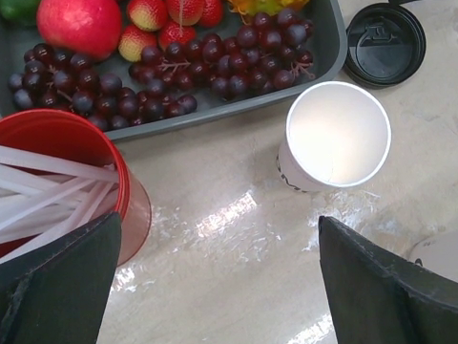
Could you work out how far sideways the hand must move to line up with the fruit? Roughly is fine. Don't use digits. Left by five inches.
